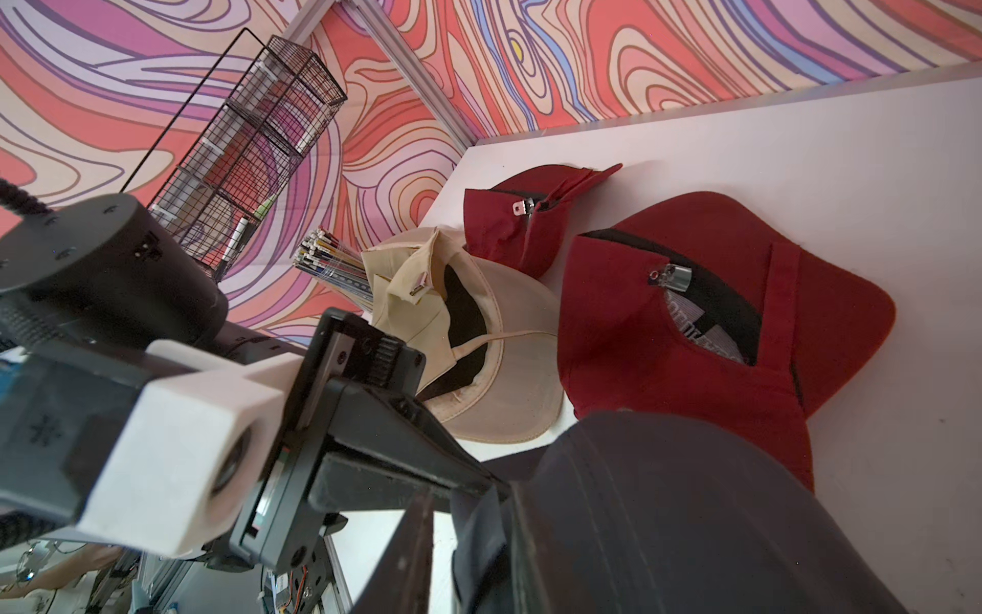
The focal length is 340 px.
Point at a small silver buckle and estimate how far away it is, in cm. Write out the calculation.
Position in the image: (673, 278)
Endpoints: (651, 272), (690, 281)
Span in pixels = √((690 − 651)² + (281 − 272)²) = 40 px
True span ≈ 3.6 cm
Depth = focal length × true span / span in pixels = 340 × 3.6 / 40 = 30.6 cm
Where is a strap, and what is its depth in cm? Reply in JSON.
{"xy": [775, 348], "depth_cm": 24.9}
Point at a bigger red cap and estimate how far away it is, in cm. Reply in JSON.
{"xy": [700, 224], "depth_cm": 30.9}
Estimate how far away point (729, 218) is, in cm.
31.5
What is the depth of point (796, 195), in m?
0.323
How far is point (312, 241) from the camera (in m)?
0.595
